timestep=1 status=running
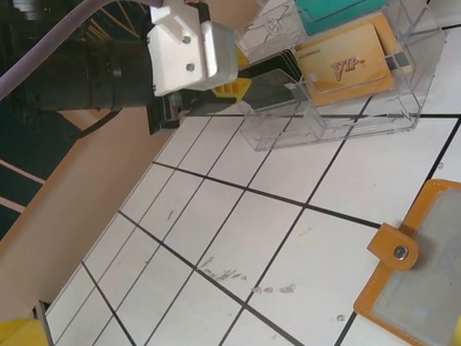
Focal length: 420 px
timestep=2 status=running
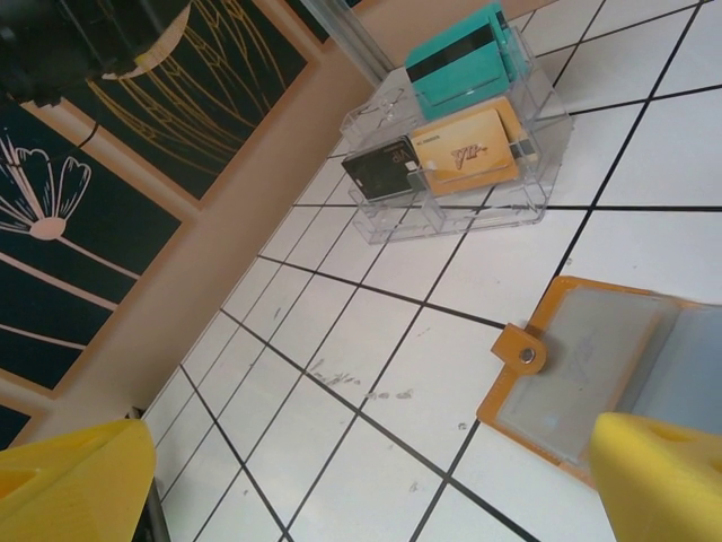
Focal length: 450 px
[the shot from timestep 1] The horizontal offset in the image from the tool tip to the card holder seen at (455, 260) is 12 cm right.
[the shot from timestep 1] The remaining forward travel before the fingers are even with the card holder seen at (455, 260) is 12 cm.
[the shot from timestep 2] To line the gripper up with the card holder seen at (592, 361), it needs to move 12 cm right.
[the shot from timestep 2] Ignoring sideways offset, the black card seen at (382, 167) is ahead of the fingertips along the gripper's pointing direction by 35 cm.
